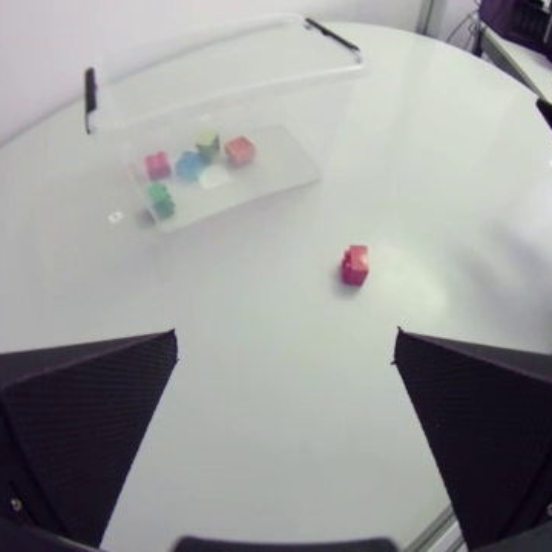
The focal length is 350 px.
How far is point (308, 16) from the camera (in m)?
0.835
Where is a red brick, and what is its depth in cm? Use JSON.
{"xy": [354, 264], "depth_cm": 35.8}
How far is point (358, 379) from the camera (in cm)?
31.8
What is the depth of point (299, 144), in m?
0.388
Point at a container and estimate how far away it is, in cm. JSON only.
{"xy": [267, 166], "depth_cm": 39.6}
